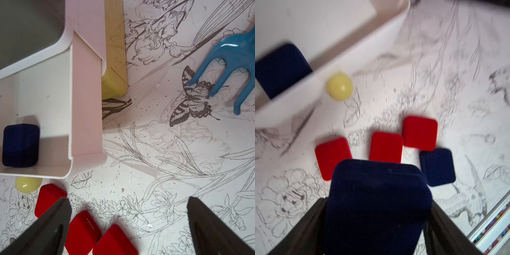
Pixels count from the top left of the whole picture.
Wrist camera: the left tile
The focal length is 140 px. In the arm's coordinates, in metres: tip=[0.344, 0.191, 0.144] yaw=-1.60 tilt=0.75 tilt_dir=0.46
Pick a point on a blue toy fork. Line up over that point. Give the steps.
Blue toy fork: pixel (237, 59)
Spot straight below the gripper: (165, 177)
Gap right in the image ≈ 0.103 m
Gap up in the image ≈ 0.150 m
Image right, in the arm's axes = (cos(yaw), sin(yaw)) = (cos(-1.60), sin(-1.60)) = (-0.029, -1.000)
Image up, in the arm's axes = (-sin(yaw), cos(yaw)) = (1.000, -0.029)
Move = gap right · image right + gap up · image up = 0.103 · (-0.029, -1.000) + 0.150 · (1.000, -0.029) = (0.147, -0.107) m
Target = tip + move = (0.344, 0.191) + (0.147, -0.107) = (0.491, 0.084) m
Length of the move = √(0.147² + (-0.107)²) = 0.182 m
Lined up already (within 0.02 m)? 0.182 ≥ 0.02, so no
